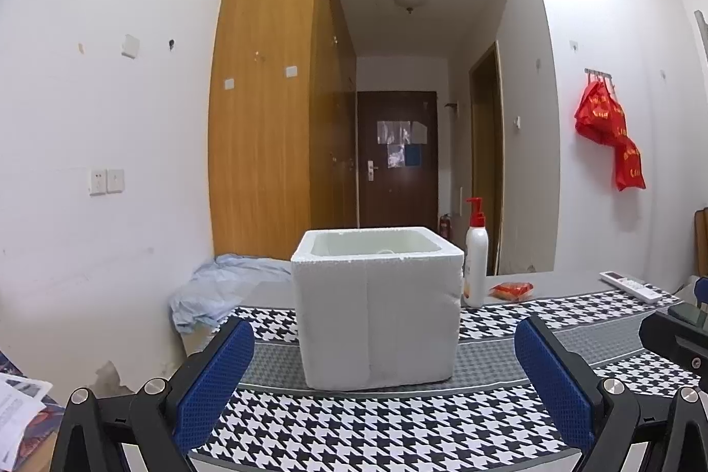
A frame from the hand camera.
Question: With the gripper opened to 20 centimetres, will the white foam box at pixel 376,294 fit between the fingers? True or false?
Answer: true

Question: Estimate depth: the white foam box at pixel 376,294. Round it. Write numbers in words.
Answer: thirty-one centimetres

